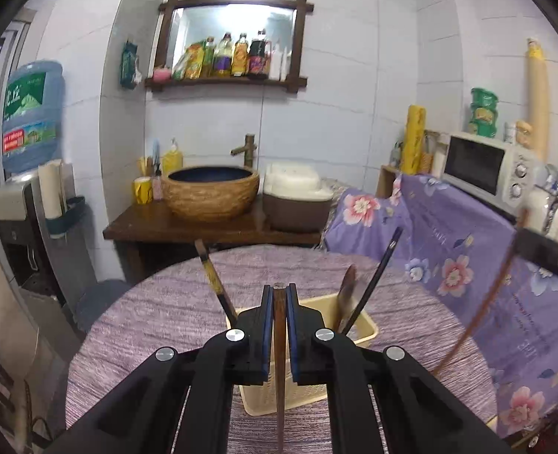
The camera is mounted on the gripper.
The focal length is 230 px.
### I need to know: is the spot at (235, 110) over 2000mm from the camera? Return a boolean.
false

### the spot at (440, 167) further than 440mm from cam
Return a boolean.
true

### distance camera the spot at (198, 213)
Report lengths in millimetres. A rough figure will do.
about 723mm

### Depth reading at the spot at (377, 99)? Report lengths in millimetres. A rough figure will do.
about 1016mm

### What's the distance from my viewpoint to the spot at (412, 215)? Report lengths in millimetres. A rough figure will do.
about 901mm

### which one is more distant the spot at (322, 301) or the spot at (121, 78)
the spot at (121, 78)

